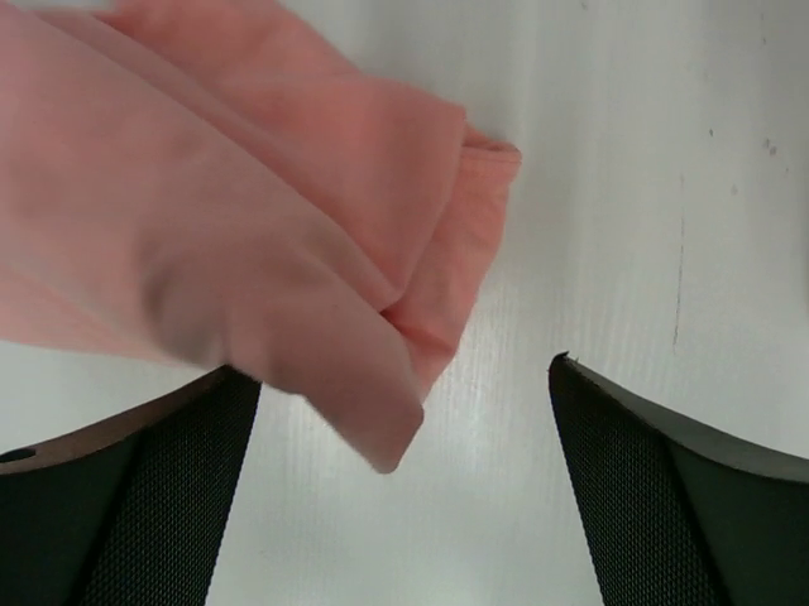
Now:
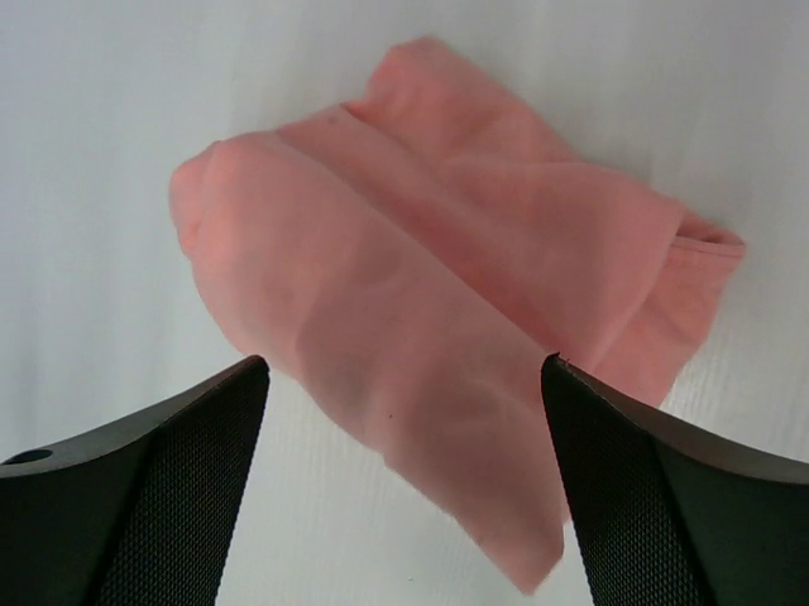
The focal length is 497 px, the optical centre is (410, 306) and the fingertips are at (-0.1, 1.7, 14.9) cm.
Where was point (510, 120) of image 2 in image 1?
[286, 34]
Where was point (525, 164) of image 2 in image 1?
[312, 78]
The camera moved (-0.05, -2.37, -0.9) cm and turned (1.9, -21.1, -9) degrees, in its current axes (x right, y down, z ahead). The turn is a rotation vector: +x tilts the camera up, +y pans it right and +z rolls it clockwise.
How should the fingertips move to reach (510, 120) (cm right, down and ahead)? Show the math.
Same point in image 1: (286, 34)
Lens distortion: small
Corrected for the turn = (286, 34) rotated by (-1.9, 21.1, 9) degrees = (513, 56)
Parallax in y = 56 - 120 = -64 px
Pixels from centre = 56 - 306 = -250 px
Depth = (focal length * move down - pixels from centre * move ahead) / parallax = (497 * (-2.37) - (-250) * (-0.9)) / (-64) = (-1177.89 - 225) / (-64) = -1402.89 / (-64) = 21.9 cm
Right of the camera = (x - centre x) * depth / focal length = (510 - 410) * 21.9 / 497 = 4.4 cm
Down from the camera = (y - centre y) * depth / focal length = (120 - 306) * 21.9 / 497 = -8.2 cm
Offset = (right, down, depth) - fingertips = (4.4, -8.2, 21.9) - (-0.1, 1.7, 14.9) = (4.5, -9.9, 7.0) cm
Between the fingers? no
